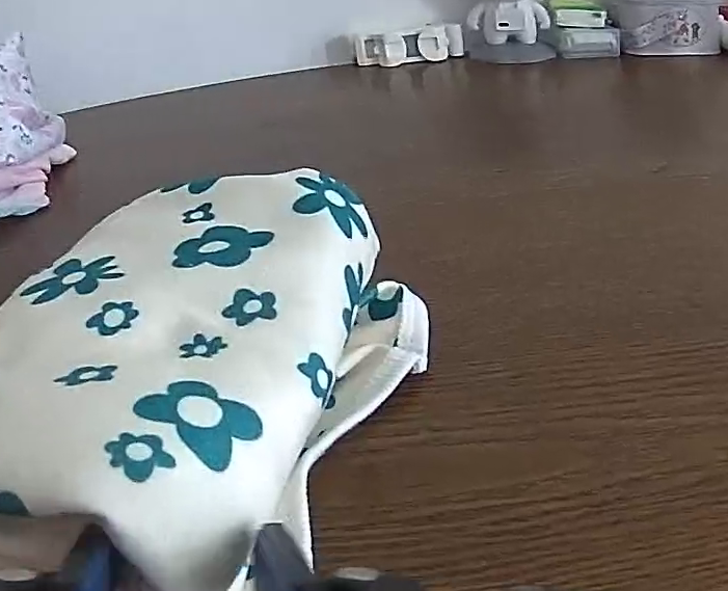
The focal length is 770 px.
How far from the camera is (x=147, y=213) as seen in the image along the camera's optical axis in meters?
0.239

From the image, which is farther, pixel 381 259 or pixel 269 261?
pixel 381 259

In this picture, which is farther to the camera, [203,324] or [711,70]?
[711,70]

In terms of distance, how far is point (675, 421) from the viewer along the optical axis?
24.2 centimetres

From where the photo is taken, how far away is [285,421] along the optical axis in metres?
0.170

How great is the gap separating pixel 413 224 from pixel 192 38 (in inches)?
17.37

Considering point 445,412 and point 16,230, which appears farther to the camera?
point 16,230

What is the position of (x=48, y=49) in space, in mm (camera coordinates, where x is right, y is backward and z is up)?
(-309, -714, 257)

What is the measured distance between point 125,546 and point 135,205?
138 millimetres

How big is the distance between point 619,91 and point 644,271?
0.295 meters

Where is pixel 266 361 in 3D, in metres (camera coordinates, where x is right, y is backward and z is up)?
(-0.023, -0.179, -0.015)

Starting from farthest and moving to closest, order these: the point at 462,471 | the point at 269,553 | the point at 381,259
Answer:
the point at 381,259, the point at 462,471, the point at 269,553

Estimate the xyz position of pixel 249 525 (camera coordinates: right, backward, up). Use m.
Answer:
(-0.023, -0.158, -0.048)

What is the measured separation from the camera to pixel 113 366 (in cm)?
18.2

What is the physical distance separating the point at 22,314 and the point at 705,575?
0.206 metres

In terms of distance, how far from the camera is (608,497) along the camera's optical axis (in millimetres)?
216

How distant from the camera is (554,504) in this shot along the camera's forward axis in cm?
21.7

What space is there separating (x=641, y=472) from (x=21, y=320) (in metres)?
0.190

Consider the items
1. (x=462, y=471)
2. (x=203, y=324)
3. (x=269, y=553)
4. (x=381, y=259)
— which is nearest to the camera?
(x=269, y=553)

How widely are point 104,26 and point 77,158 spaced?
0.214 metres

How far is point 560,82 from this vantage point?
0.610 meters

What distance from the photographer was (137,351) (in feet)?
0.610

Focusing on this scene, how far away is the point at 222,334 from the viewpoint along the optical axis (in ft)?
0.604
